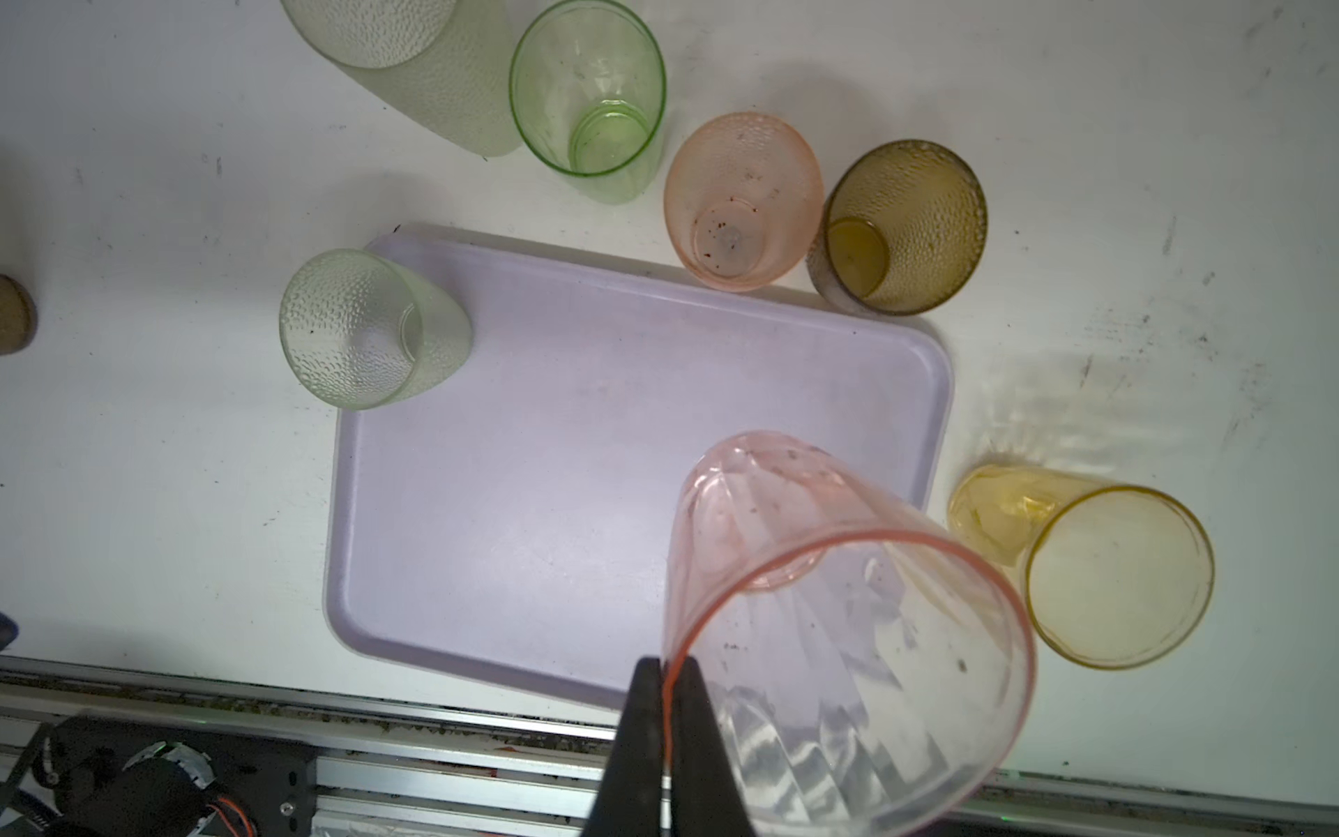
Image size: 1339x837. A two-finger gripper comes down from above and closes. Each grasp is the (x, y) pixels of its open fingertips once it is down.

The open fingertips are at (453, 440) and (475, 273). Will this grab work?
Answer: No

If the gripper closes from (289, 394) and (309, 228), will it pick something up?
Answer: No

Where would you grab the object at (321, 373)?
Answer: [[388, 243], [389, 418]]

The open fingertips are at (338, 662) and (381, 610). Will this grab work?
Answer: Yes

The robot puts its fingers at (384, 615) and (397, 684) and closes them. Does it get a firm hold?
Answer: Yes

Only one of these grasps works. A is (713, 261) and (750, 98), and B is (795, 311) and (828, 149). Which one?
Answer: B

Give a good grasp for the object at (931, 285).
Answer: [[781, 318], [840, 139]]

